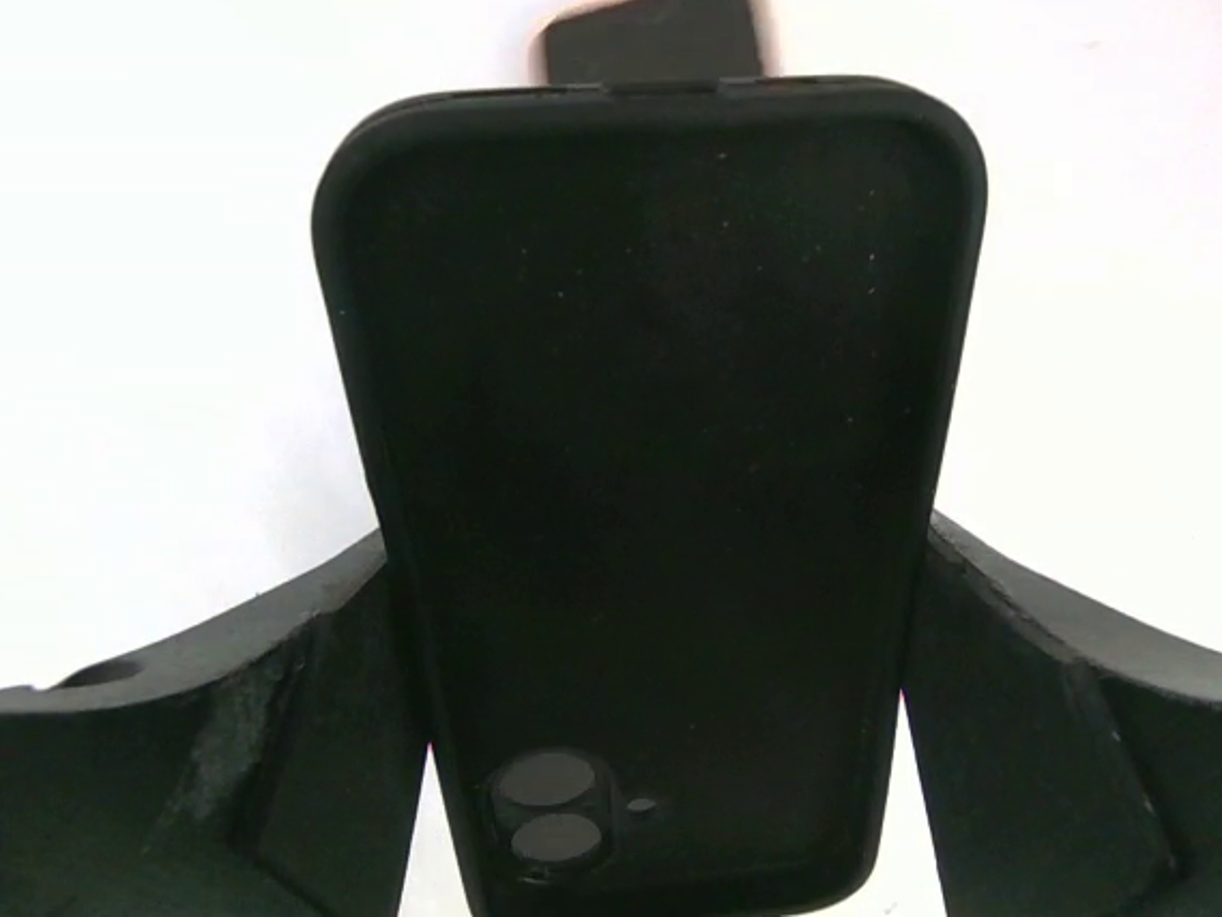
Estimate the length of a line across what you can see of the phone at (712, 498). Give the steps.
Physical size ~ 7.1 cm
Endpoints: (378, 511), (932, 490)
Apparent size = sqrt((932 - 378)**2 + (511 - 490)**2) = 554 px
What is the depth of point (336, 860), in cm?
9.2
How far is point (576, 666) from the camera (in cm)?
11.6
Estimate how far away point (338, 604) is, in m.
0.095
